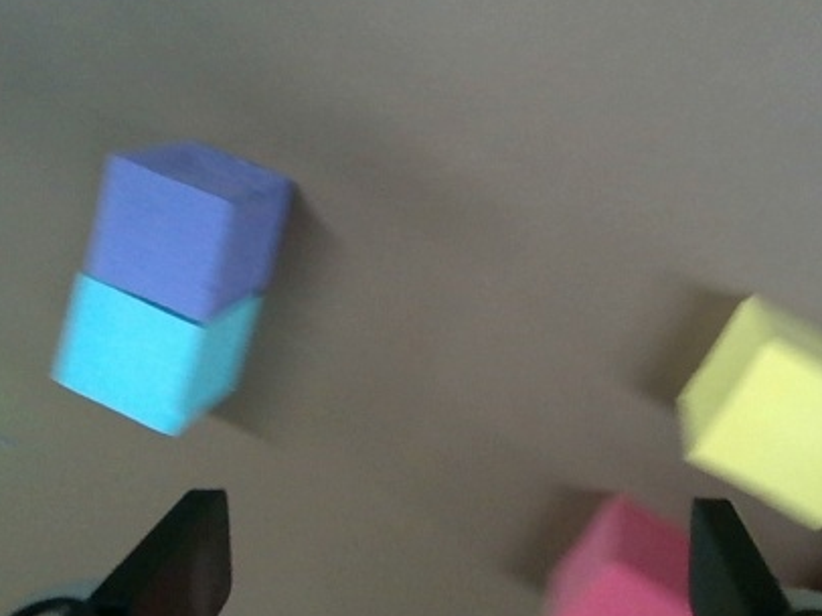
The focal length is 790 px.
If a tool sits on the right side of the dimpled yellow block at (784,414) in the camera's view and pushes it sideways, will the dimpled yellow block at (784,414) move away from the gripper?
No

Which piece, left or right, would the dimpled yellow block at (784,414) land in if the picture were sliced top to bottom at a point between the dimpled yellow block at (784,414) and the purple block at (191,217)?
Right

